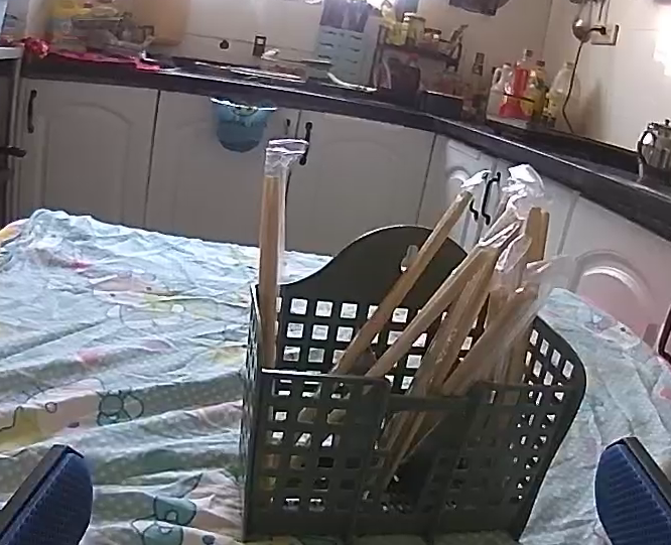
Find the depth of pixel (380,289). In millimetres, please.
approximately 350 mm

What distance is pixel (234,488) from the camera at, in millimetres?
approximately 346 mm

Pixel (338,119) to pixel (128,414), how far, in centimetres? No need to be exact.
approximately 147 cm

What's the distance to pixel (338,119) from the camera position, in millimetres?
approximately 1757 mm

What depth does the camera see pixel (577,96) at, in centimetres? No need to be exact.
approximately 196 cm

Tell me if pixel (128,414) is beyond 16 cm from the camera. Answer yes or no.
yes

